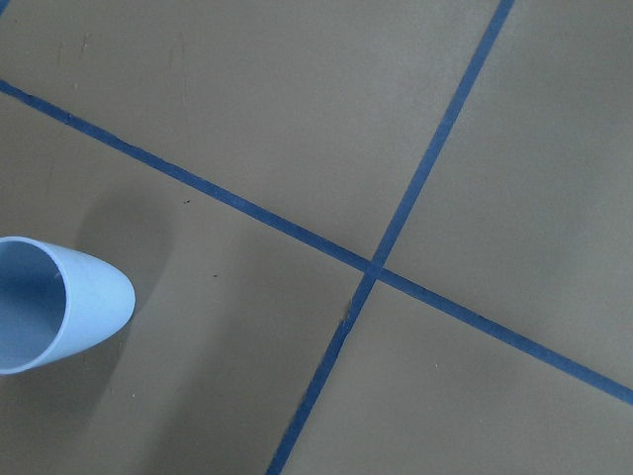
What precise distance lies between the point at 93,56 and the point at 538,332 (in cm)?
42.3

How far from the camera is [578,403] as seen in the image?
32.7cm

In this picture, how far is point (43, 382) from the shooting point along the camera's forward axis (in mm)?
361

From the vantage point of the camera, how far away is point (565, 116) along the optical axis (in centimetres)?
35.3

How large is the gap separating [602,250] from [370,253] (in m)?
0.171

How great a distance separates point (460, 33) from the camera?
0.368 m

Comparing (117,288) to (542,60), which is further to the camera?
(542,60)

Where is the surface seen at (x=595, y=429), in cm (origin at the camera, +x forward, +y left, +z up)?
(32.3, -19.8, -13.8)

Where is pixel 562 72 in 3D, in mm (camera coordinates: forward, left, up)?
(357, -191, 128)

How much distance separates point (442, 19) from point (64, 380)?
41.7 cm

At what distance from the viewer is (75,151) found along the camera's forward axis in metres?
0.382

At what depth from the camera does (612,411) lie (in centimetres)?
32.4

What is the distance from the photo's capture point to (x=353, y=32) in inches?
14.79

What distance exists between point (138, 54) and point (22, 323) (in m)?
0.233

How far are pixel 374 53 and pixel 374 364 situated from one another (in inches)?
9.68

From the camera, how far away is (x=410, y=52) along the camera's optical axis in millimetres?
369

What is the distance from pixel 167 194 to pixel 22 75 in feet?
0.568

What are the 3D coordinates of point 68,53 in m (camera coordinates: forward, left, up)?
(0.395, 0.215, 0.158)

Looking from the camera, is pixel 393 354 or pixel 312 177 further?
pixel 312 177

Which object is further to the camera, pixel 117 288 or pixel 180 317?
pixel 180 317

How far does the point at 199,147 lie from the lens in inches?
14.72
